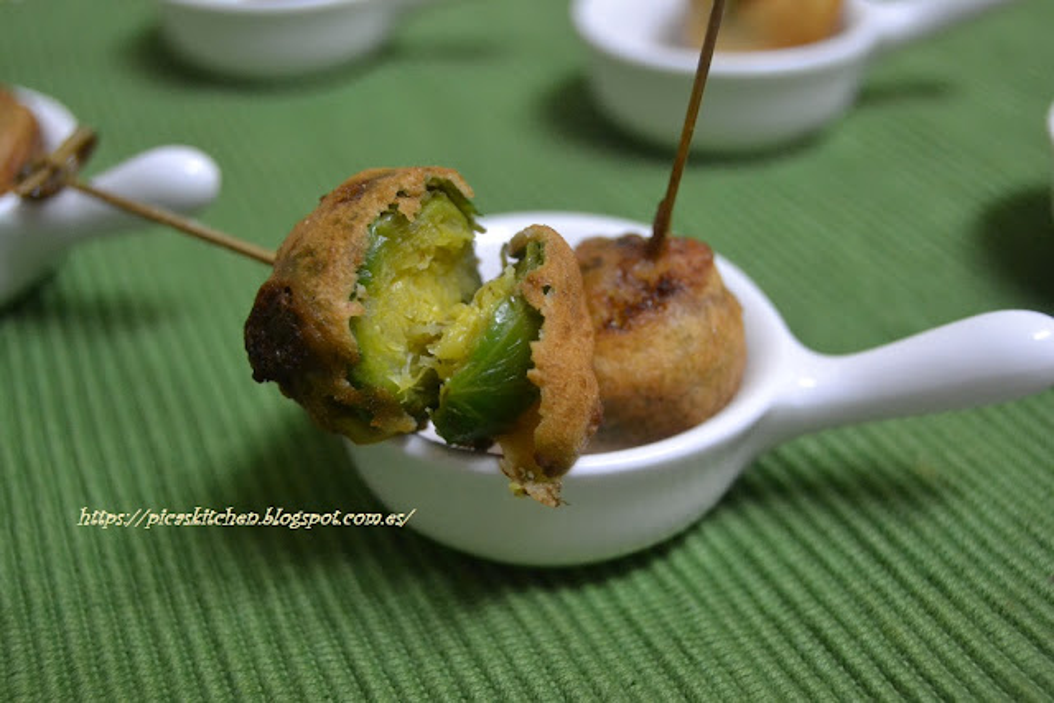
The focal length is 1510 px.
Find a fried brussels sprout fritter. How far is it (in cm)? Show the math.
Position in the image: (430, 326)
Edges: (279, 251), (598, 412)
Size in the image = √((598 - 279)² + (412 - 251)²) = 357 px
True size ≈ 4.8 cm
Distance from the camera = focal length · true size / size in the image = 1510 · 4.8 / 357 = 20.3 cm
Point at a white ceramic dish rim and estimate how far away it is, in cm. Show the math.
Position in the image: (687, 438)
Edges: (414, 435), (776, 379)
Size in the image = √((776 - 414)² + (435 - 379)²) = 366 px
True size ≈ 5.2 cm
Distance from the camera = focal length · true size / size in the image = 1510 · 5.2 / 366 = 21.5 cm
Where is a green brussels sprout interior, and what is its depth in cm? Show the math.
Position in the image: (412, 297)
Edges: (387, 392), (440, 186)
Size in the image = √((440 - 387)² + (392 - 186)²) = 213 px
True size ≈ 2.9 cm
Distance from the camera = focal length · true size / size in the image = 1510 · 2.9 / 213 = 20.6 cm
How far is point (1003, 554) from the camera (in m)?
0.23
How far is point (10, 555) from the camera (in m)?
0.23
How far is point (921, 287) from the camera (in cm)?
28.8
